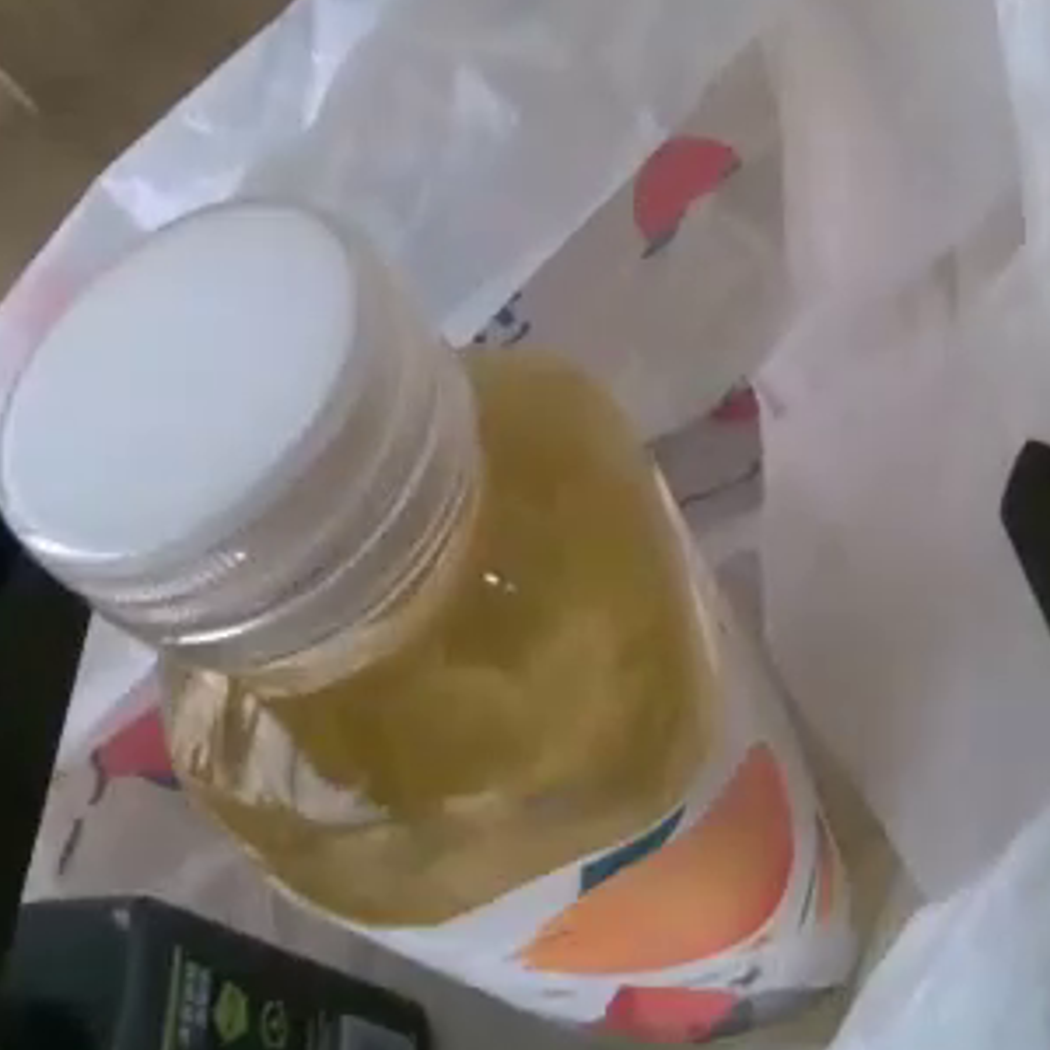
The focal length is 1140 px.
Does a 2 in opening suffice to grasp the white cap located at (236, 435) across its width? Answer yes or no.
Yes.
